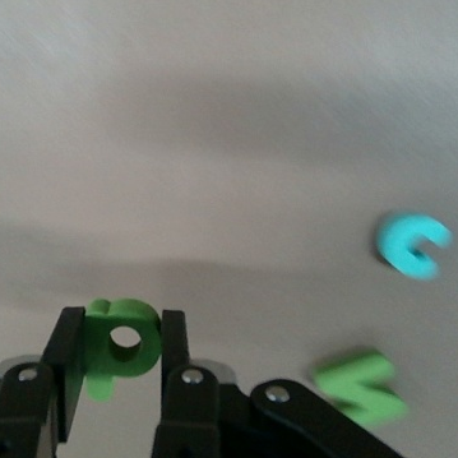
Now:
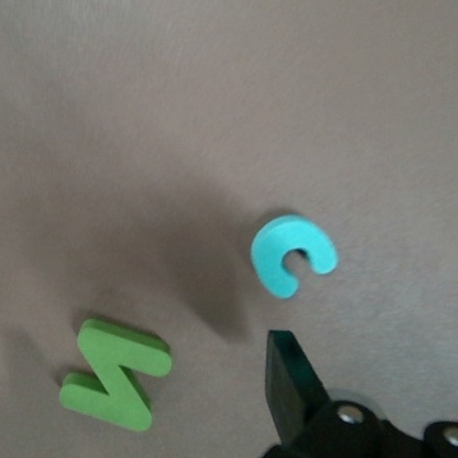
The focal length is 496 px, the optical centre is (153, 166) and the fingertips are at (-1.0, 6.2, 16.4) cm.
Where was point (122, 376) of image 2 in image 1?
[365, 389]
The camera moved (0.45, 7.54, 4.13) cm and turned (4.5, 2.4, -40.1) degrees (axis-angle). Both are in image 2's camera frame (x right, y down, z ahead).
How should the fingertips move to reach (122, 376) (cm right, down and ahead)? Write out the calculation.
Same point in image 1: (365, 389)
Lens distortion: small
Corrected for the turn = (365, 389) rotated by (-4.5, -2.4, 40.1) degrees = (139, 515)
Disparity in y = 515 - 376 = 139 px
Pixels from centre = 515 - 166 = 349 px
Depth = (focal length * move down - pixels from centre * move ahead) / disparity = (496 * 7.54 - 349 * 4.13) / 139 = (3739.84 - 1441.37) / 139 = 2298.47 / 139 = 16.5 cm
Right of the camera = (x - centre x) * depth / focal length = (122 - 153) * 16.5 / 496 = -1.0 cm
Down from the camera = (y - centre y) * depth / focal length = (376 - 166) * 16.5 / 496 = 7.0 cm
From the fingertips = (right, down, depth) - fingertips = (-1.0, 7.0, 16.5) - (-1.0, 6.2, 16.4) = (0.0, 0.8, 0.1) cm
Would closing now pinch that exact spot? yes
